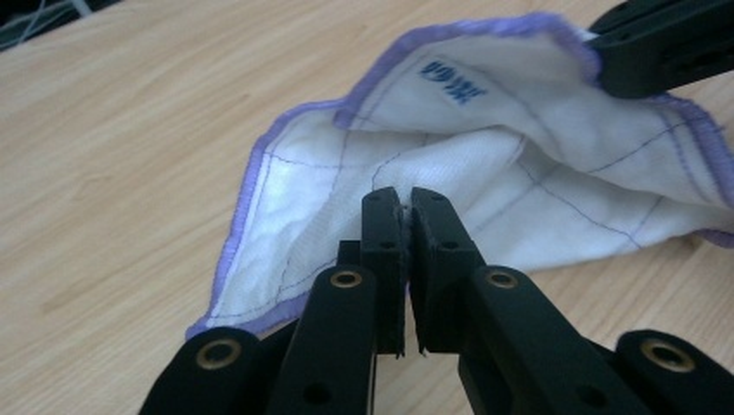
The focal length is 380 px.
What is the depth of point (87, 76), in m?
0.264
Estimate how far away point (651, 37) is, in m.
0.124
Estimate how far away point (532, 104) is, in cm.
14.0
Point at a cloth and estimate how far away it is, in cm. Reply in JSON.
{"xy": [620, 163], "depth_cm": 14.7}
